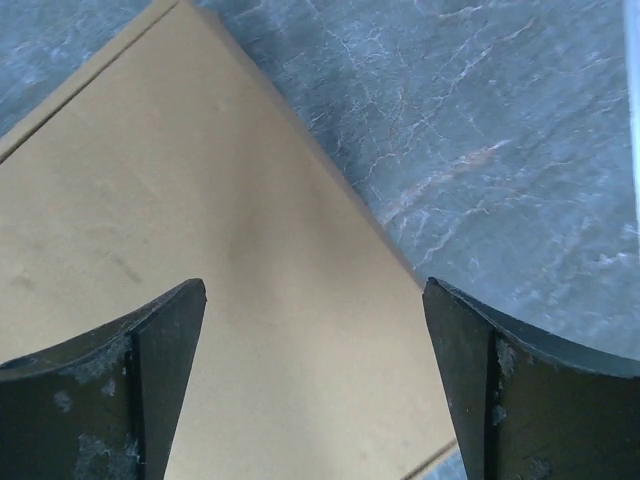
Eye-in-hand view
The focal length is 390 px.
How far does the point at <135, 158> lie from the point of view of this shot? Answer: 0.174 meters
I'd like the distance from the camera to the point at <620, 335>. Answer: 0.284 meters
Which is the more distant of the point at <527, 66> and the point at <188, 308>? Answer: the point at <527, 66>
What's the distance to the point at <272, 377> from the camera position? Answer: 0.197 meters
How far away does the point at <281, 89> sit from the point where this was shot? Answer: 0.221 meters
